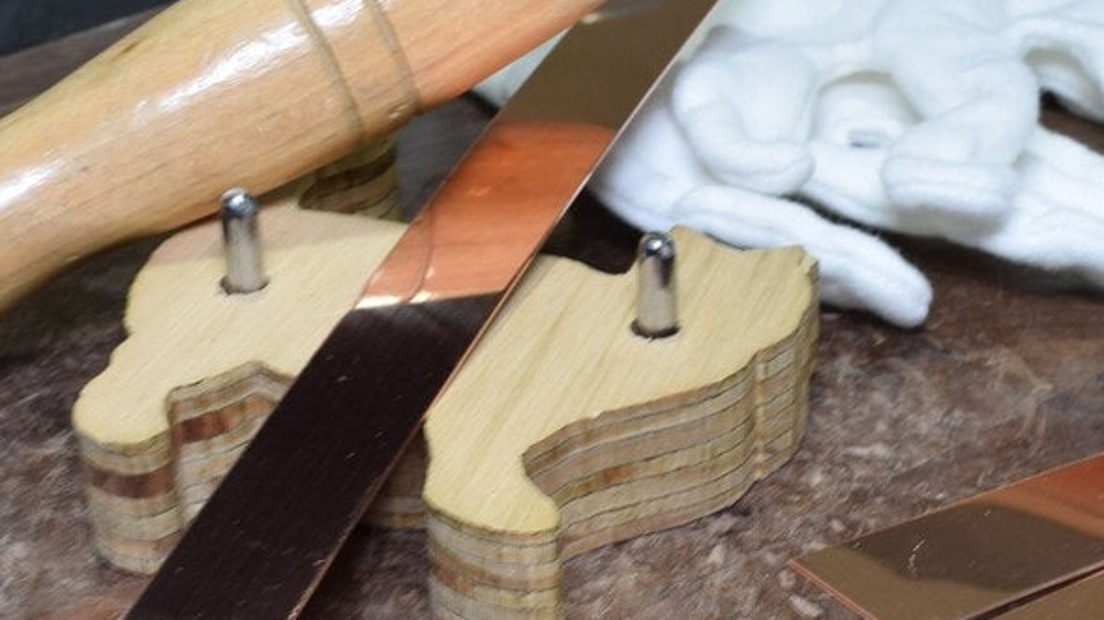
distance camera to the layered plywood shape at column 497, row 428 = 0.48 m
